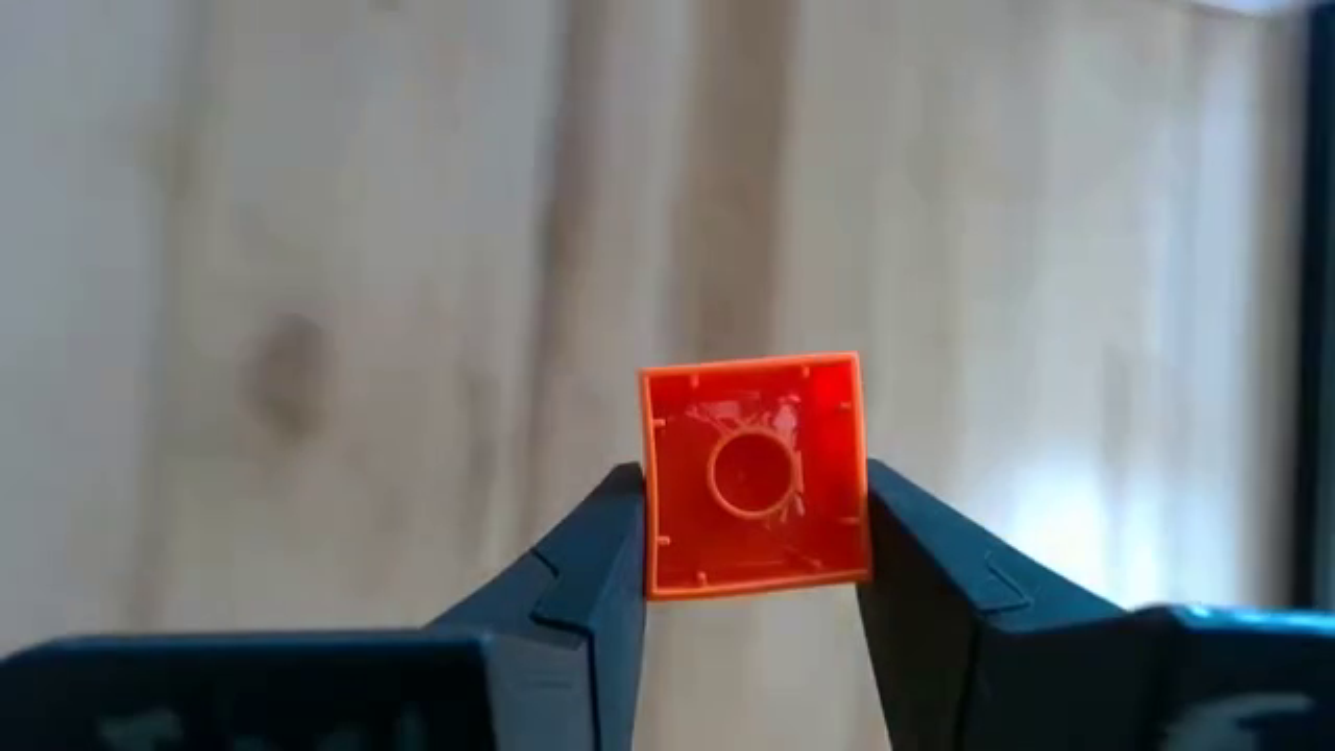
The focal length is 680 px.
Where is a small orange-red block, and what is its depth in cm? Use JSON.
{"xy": [754, 420], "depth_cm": 9.5}
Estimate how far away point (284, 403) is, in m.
0.180
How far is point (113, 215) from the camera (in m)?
0.166
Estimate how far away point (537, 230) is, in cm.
20.6
